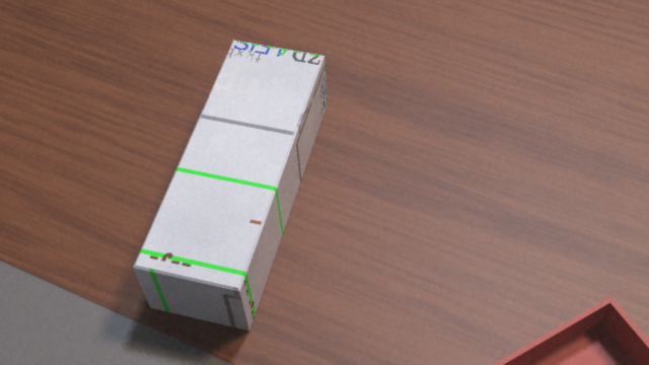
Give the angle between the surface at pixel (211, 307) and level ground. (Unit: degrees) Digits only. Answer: 90
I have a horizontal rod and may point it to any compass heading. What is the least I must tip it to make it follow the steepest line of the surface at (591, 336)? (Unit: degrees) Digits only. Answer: 1
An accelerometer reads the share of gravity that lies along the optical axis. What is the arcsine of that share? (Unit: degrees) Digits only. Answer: 55
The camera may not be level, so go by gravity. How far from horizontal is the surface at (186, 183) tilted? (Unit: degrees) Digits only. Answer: 0
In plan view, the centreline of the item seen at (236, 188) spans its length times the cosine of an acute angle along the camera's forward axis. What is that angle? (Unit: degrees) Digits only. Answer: 18
